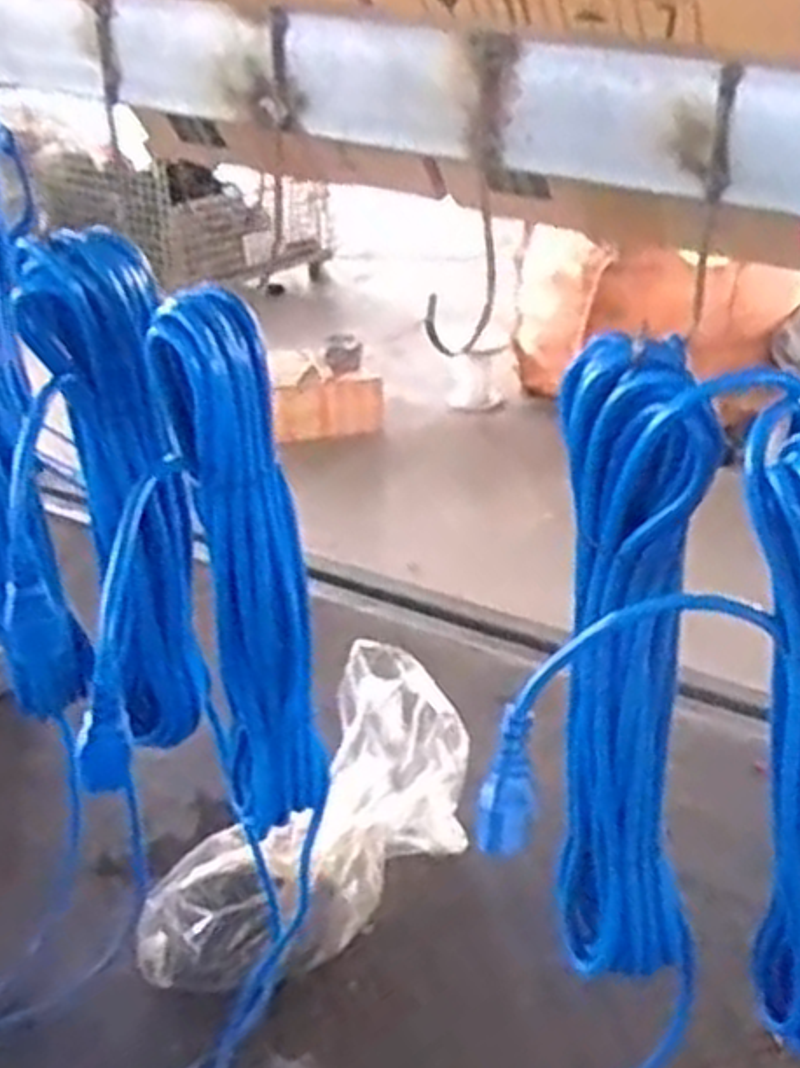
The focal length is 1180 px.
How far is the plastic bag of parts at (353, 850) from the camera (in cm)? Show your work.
Endpoints: (417, 661), (151, 987)
Actual span ≈ 39.8 cm
Span in the image = √((417 − 151)² + (987 − 661)²) = 421 px
Depth = focal length × actual span ÷ span in the image = 1180 × 39.8 ÷ 421 = 111.6 cm
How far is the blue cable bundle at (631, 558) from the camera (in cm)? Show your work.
Endpoints: (643, 339), (635, 976)
Actual span ≈ 29.9 cm
Span in the image = √((643 − 635)² + (976 − 339)²) = 637 px
Depth = focal length × actual span ÷ span in the image = 1180 × 29.9 ÷ 637 = 55.4 cm
